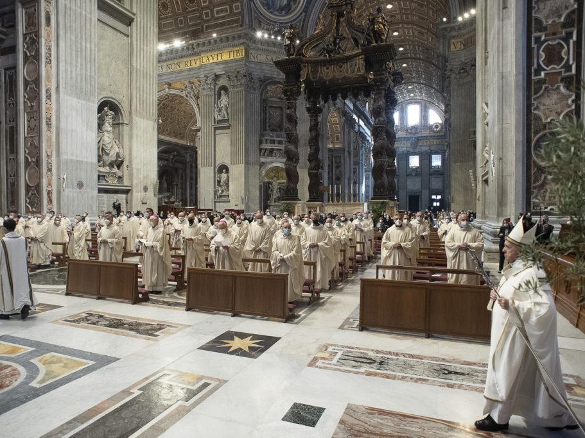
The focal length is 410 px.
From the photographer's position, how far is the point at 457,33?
25833 mm

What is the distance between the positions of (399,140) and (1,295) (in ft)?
174

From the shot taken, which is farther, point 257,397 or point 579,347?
point 579,347

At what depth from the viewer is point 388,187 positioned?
1936 centimetres

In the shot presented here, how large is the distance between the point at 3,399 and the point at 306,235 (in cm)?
674

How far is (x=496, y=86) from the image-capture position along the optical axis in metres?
10.9

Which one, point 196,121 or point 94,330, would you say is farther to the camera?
point 196,121

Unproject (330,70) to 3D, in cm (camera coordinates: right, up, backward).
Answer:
(176, 692, -1899)

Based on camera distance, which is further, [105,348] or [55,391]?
[105,348]

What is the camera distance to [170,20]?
3001 cm

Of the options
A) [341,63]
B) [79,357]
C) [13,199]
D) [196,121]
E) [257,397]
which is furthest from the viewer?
[196,121]

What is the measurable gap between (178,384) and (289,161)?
16.3 m

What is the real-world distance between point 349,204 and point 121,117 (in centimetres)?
1245

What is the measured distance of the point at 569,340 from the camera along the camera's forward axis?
18.6ft

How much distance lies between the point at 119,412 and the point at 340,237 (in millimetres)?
8381

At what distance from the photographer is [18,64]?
1524cm

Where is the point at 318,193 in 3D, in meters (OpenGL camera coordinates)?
(1.32, 1.32, -21.06)

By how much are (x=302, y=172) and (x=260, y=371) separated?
25.3 meters

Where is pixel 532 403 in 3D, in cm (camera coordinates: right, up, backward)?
(194, -149, -334)

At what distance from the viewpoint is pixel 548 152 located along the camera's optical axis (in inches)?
77.1

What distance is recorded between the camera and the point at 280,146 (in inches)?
1133

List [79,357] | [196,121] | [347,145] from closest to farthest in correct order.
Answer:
[79,357]
[196,121]
[347,145]

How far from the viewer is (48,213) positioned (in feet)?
44.2
